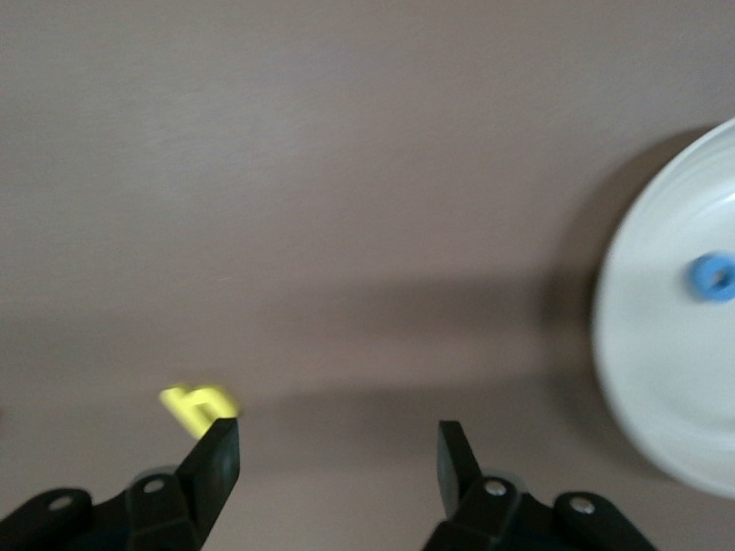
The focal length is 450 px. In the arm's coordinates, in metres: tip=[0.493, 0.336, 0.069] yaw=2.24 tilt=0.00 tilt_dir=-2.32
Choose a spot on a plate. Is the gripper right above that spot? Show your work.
Plate: at (662, 333)
Spot straight below the gripper: (349, 371)
Error right in the picture ≈ 0.167 m
Error up in the picture ≈ 0.020 m
Picture right, in the arm's axes = (cos(yaw), sin(yaw)) = (cos(2.24), sin(2.24)) = (-0.620, 0.784)
Picture up, in the arm's axes = (-sin(yaw), cos(yaw)) = (-0.784, -0.620)
Move = error right × picture right + error up × picture up = 0.167 × (-0.620, 0.784) + 0.020 × (-0.784, -0.620) = (-0.119, 0.119) m
Target = tip + move = (0.493, 0.336) + (-0.119, 0.119) = (0.374, 0.455) m
Length of the move = √((-0.119)² + 0.119²) = 0.168 m
Lined up (within 0.02 m)? 0.168 ≥ 0.02, so no
